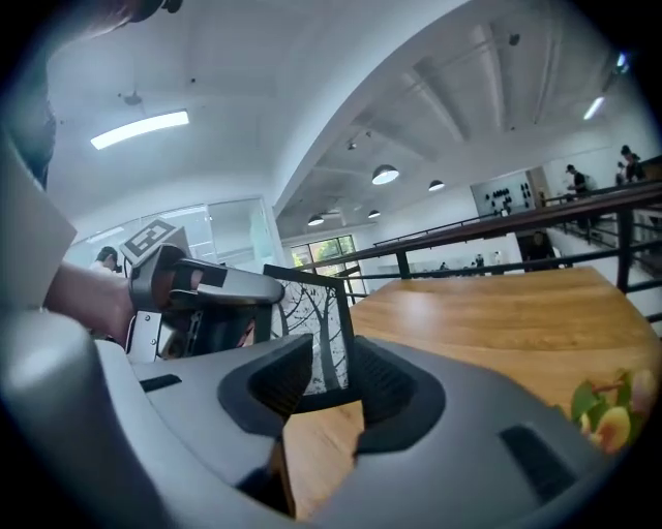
the point at (442,249) depth value (cm)	484
estimated 3D distance, the point at (372,133) to the point at (442,249) (cm)	431
camera-to-point at (418,280) distance (cm)	78
